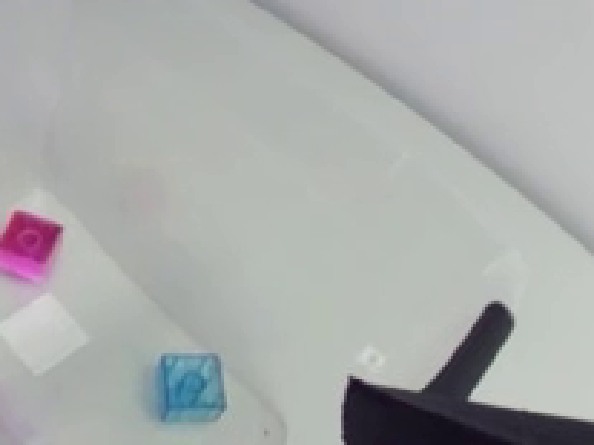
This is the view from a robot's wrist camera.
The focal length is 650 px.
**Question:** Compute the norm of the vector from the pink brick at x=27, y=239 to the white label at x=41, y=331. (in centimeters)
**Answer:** approx 6 centimeters

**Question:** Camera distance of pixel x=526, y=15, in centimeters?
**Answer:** Maybe 52 centimeters.

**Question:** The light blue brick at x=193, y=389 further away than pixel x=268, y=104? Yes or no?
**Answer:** Yes

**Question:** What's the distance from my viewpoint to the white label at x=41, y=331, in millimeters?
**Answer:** I'd say 342 millimeters.

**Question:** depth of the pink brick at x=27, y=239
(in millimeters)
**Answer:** It's 355 millimeters away.

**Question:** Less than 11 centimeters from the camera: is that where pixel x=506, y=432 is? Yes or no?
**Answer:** Yes

